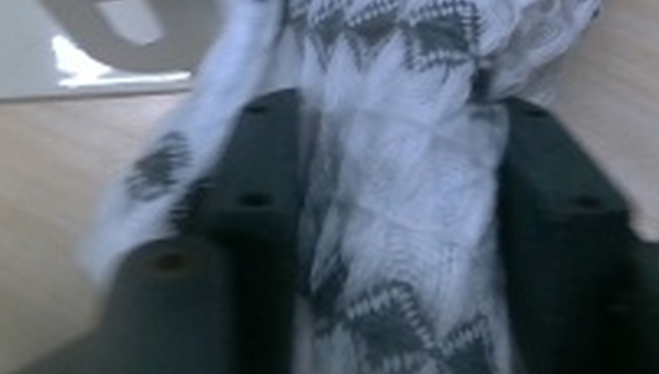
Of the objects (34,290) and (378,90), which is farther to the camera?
(34,290)

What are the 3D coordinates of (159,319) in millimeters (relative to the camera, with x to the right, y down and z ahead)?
(-15, 11, 62)

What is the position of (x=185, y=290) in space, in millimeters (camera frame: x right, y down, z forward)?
(-13, 9, 66)

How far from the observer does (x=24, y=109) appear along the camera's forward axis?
5.27 inches

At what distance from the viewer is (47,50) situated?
5.33 inches

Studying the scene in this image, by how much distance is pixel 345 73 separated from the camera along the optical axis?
0.088m

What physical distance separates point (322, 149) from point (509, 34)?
2.7 cm

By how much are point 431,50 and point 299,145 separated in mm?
20

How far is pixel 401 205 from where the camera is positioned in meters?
0.082

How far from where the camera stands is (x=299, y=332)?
83mm

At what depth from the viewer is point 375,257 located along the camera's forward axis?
8.2 cm

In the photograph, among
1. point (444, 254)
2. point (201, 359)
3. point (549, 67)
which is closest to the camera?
point (201, 359)

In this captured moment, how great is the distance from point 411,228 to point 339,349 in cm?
1.5

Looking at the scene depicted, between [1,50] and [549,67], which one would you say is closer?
[549,67]

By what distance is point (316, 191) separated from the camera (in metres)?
0.087

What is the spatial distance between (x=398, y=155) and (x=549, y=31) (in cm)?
2.9

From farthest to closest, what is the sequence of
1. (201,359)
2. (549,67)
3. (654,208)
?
(654,208) > (549,67) > (201,359)

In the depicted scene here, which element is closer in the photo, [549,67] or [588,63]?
[549,67]

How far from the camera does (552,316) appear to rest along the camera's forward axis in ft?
0.249

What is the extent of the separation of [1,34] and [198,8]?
6.0cm

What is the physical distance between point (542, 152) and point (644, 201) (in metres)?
0.050

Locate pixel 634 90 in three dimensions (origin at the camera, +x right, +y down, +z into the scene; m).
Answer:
(0.055, -0.018, 0.128)

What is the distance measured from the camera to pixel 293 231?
2.92 inches
